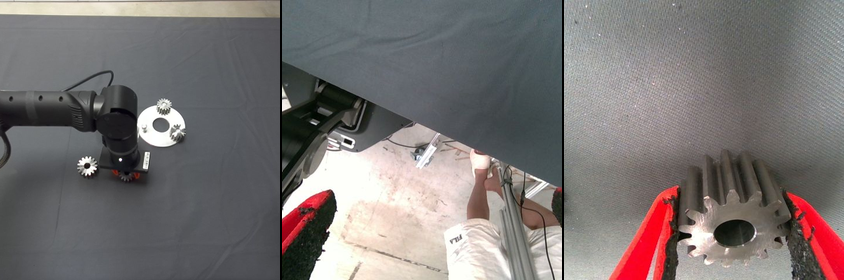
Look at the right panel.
How far are the surface at [703, 34] and the smaller gear located at [731, 219] from each other? [centimeters]
about 6.1 centimetres
How far is the surface at [635, 138] to the surface at [732, 81]? [centimeters]
about 4.3 centimetres
Let me know the depth of the surface at [732, 81]. [centimeters]
about 8.0 centimetres
Could you tell me how far apart the surface at [798, 32] and the surface at [672, 209] really are? [centimeters]
about 7.3 centimetres
Tell me how far into the scene the smaller gear located at [731, 219] sits, measured from the camera. [centimeters]
about 7.5 centimetres
Give me the depth of the surface at [821, 92]. [centimeters]
about 8.3 centimetres
The surface at [635, 138] is how far from the camera? [centimeters]
about 9.0 centimetres
